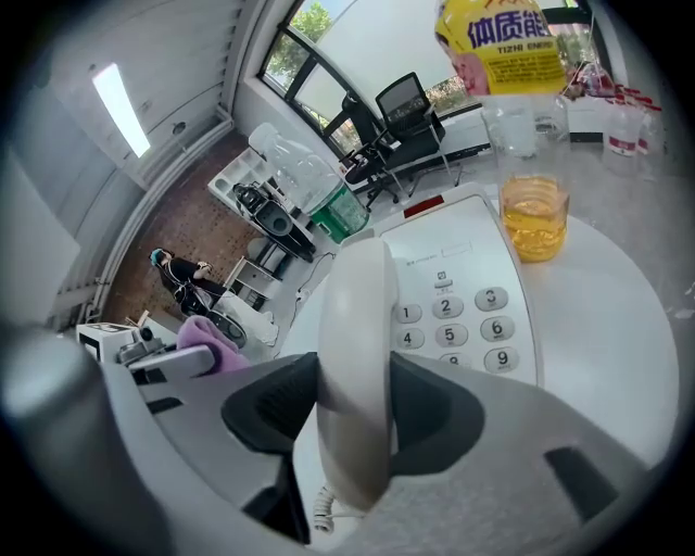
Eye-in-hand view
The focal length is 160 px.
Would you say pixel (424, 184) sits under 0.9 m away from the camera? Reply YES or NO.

NO.

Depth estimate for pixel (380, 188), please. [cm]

176.5 cm.

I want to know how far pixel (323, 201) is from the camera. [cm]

17.3 cm.

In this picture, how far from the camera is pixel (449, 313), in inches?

3.8 in.

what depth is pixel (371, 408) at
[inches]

2.9 in.

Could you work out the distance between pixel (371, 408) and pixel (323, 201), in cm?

18.8 cm.

